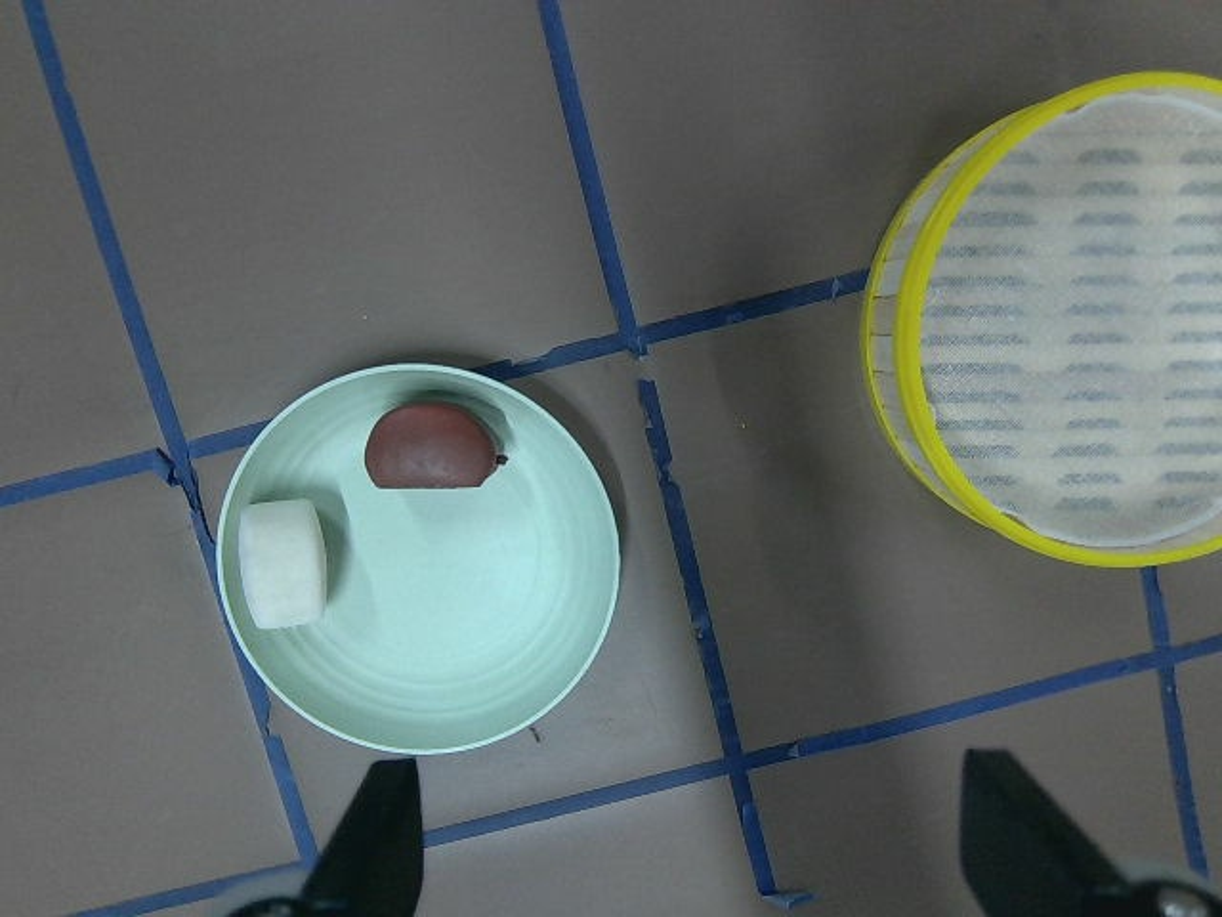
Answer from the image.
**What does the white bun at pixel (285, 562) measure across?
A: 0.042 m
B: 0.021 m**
A

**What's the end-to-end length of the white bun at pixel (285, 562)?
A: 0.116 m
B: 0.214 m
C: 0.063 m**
C

